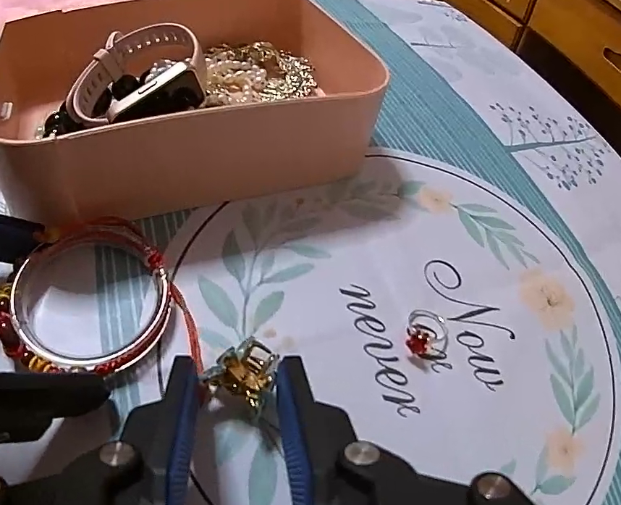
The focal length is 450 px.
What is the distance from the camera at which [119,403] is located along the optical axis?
122mm

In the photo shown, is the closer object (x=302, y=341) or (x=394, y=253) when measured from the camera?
(x=302, y=341)

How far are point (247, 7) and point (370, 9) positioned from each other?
0.560 feet

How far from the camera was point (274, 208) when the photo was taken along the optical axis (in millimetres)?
184

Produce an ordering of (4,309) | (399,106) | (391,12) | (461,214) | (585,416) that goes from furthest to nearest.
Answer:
(391,12) → (399,106) → (461,214) → (585,416) → (4,309)

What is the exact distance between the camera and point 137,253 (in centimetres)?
15.6

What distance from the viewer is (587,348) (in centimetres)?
16.8

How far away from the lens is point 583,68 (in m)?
0.68

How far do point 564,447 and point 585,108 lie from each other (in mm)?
805

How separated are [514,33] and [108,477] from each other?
104.0cm

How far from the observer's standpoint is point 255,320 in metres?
0.15

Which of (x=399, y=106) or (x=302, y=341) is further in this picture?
(x=399, y=106)

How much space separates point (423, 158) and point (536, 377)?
123mm

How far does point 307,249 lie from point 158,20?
0.531 ft

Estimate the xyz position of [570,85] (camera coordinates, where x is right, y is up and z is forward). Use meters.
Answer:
(0.533, 0.322, 0.730)

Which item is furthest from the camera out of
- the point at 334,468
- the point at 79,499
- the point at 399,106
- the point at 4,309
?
the point at 399,106

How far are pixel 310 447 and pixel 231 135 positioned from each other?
112 mm

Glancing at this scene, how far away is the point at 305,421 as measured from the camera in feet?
0.30

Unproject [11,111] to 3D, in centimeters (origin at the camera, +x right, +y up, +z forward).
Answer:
(-13.7, 6.8, 16.5)

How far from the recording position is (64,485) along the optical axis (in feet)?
0.20

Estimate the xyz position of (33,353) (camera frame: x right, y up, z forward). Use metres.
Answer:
(-0.087, -0.033, 0.118)

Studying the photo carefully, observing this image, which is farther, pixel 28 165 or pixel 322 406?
pixel 28 165

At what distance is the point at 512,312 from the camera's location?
0.17 m
